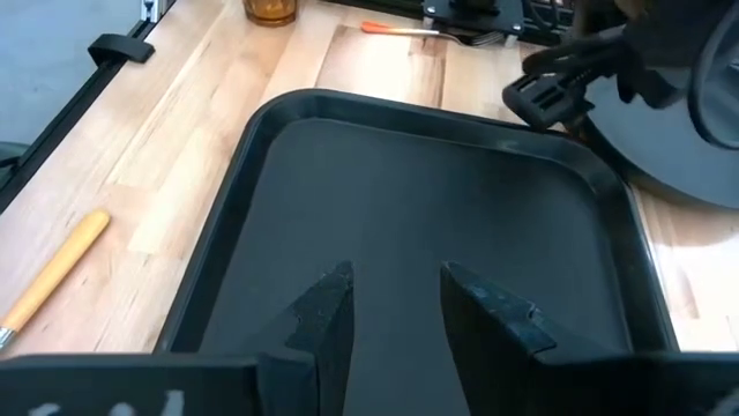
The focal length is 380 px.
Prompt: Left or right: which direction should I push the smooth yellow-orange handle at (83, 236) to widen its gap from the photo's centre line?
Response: left

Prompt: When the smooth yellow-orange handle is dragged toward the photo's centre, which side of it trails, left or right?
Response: left

